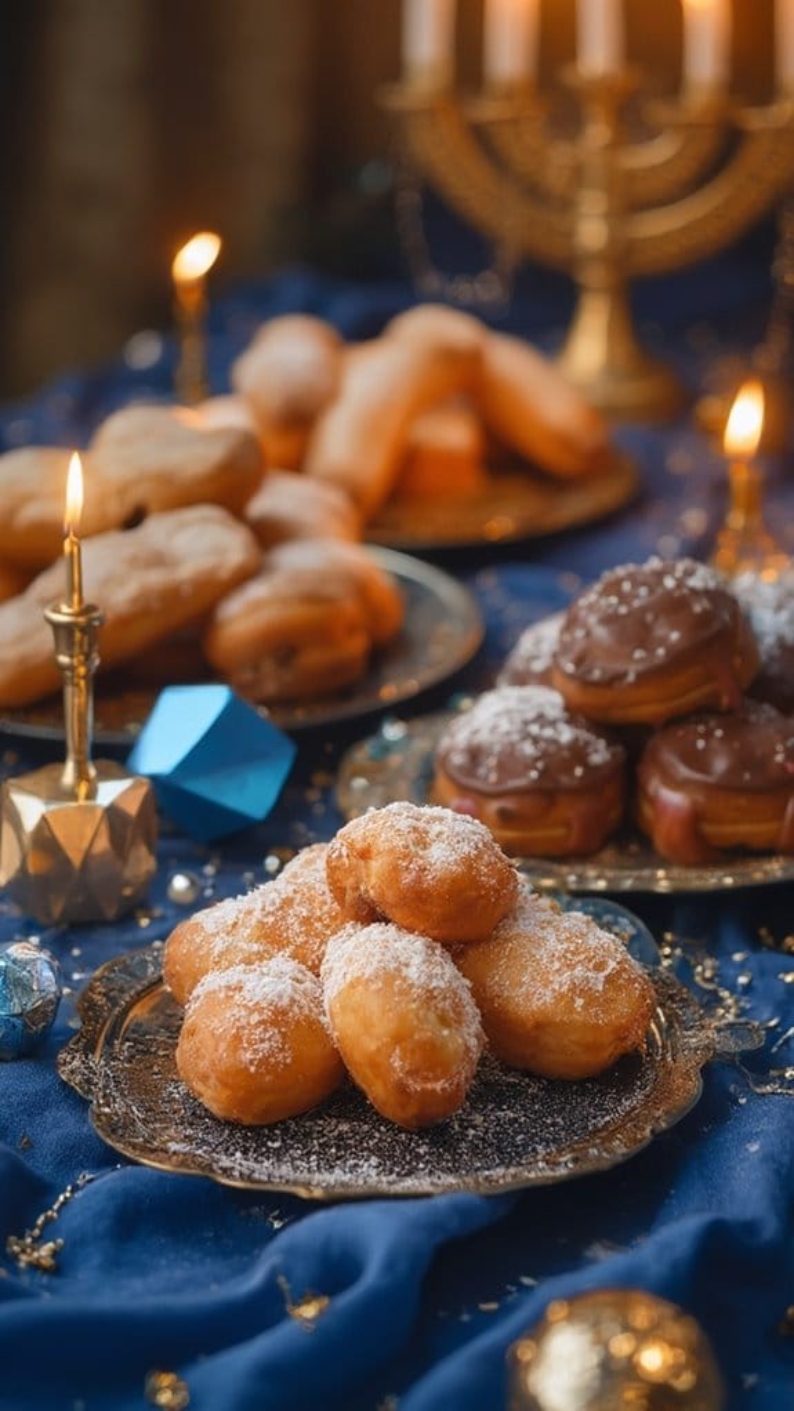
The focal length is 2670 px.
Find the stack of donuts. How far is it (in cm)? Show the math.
Pixel: (392, 976)
Edge pixels: (177, 993), (630, 960)
Apparent size = √((630 - 177)² + (993 - 960)²) = 454 px
Physical size ≈ 16.0 cm
Distance from the camera = focal length × physical size / apparent size = 2670 × 16.0 / 454 = 94.1 cm
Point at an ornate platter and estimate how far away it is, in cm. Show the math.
Pixel: (352, 1131)
Edge pixels: (65, 1080), (685, 1107)
Apparent size = √((685 - 65)² + (1107 - 1080)²) = 621 px
Physical size ≈ 21.6 cm
Distance from the camera = focal length × physical size / apparent size = 2670 × 21.6 / 621 = 92.9 cm
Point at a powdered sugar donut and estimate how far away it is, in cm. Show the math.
Pixel: (401, 1022)
Edge pixels: (359, 925), (442, 1117)
Apparent size = √((442 - 359)² + (1117 - 925)²) = 209 px
Physical size ≈ 7.2 cm
Distance from the camera = focal length × physical size / apparent size = 2670 × 7.2 / 209 = 92.0 cm
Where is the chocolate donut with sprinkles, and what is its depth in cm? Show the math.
Pixel: (655, 645)
Edge pixels: (554, 660), (750, 628)
Apparent size = √((750 - 554)² + (660 - 628)²) = 199 px
Physical size ≈ 8.3 cm
Distance from the camera = focal length × physical size / apparent size = 2670 × 8.3 / 199 = 111.4 cm
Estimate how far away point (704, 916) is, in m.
1.124
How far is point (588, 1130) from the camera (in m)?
0.918
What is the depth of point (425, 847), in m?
0.952
